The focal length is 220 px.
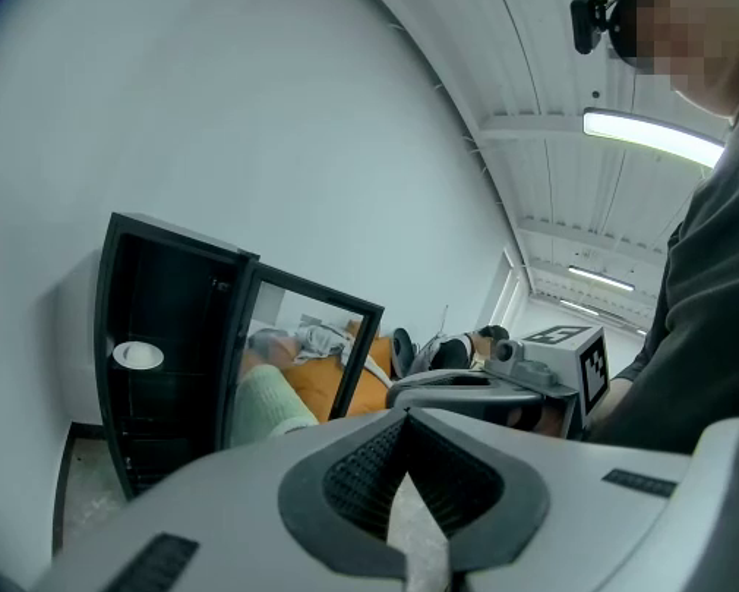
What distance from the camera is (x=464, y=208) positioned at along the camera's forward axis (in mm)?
2152

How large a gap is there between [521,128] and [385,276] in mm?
1807

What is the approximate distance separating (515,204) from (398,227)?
2354 millimetres

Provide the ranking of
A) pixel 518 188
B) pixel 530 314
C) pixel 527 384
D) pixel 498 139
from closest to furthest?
pixel 527 384, pixel 498 139, pixel 518 188, pixel 530 314

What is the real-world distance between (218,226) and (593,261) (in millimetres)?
4842

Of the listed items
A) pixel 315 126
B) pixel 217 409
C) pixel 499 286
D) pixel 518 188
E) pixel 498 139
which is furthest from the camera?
pixel 499 286

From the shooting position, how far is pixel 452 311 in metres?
2.566

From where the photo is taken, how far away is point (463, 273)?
2.489 metres

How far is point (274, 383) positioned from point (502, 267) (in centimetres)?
369.3

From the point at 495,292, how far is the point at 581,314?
8.241ft

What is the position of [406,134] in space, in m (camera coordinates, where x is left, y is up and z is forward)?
(-0.238, 1.208, 1.413)

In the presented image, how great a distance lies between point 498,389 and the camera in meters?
0.140

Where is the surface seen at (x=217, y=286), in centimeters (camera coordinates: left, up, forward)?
(43.2, 2.6, 57.9)

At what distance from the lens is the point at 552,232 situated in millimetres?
2615

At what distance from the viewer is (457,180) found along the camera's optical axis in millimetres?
1941

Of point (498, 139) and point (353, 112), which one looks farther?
point (498, 139)

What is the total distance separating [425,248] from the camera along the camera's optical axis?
191.6 centimetres

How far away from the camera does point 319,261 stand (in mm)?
1330

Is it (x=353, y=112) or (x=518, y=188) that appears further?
(x=518, y=188)

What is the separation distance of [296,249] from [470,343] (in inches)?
51.48

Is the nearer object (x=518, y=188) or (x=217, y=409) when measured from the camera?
(x=217, y=409)

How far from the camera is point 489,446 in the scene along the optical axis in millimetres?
56

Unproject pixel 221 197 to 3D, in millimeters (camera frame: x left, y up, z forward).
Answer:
(693, 449, 902)
